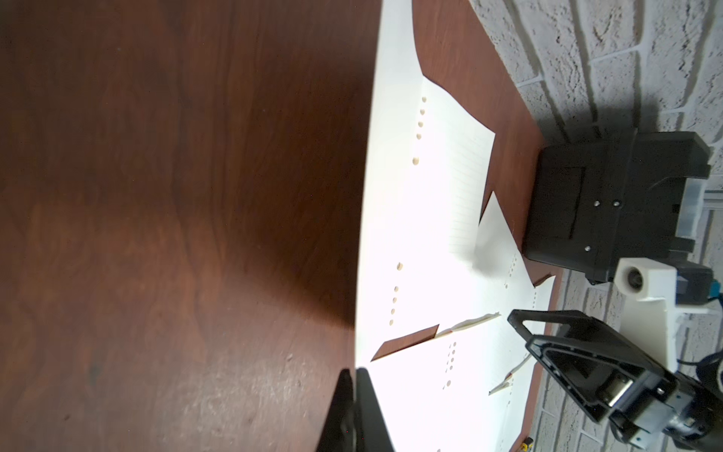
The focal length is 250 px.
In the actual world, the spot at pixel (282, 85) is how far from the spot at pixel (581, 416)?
40.2 inches
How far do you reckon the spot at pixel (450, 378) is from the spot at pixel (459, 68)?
13.2 inches
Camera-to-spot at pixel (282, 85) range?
5.6 inches
